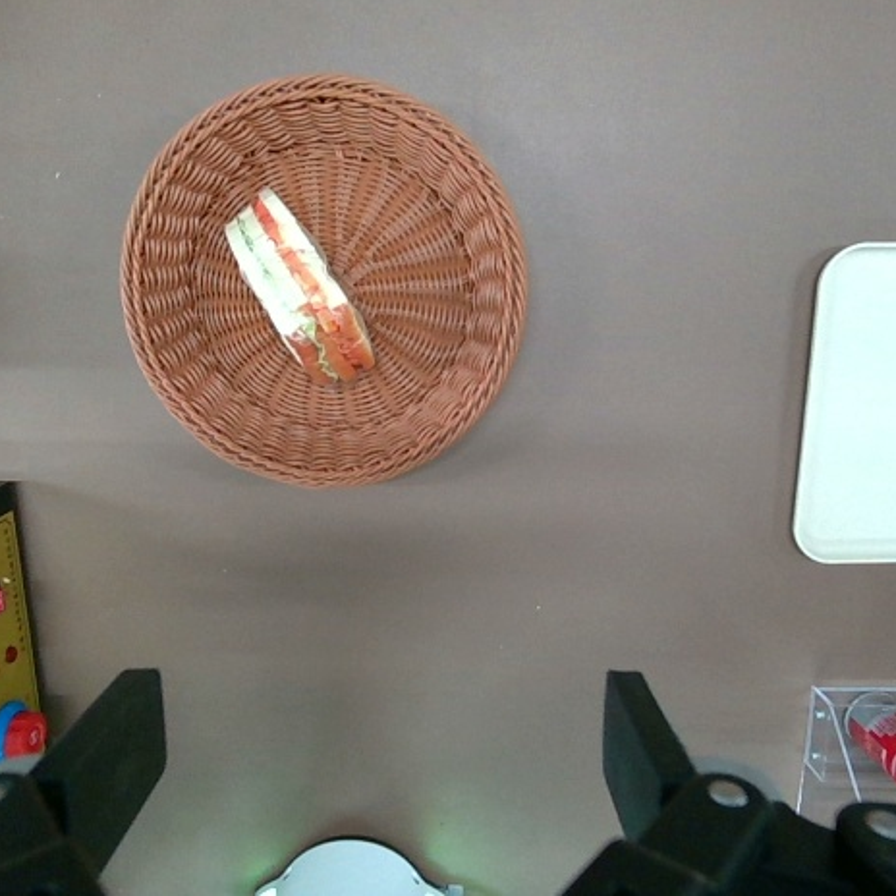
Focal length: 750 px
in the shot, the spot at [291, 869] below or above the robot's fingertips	Below
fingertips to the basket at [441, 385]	44.1 cm
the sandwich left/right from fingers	Left 8.1 cm
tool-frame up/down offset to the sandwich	Up 10.1 cm
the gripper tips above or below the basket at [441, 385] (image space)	Below
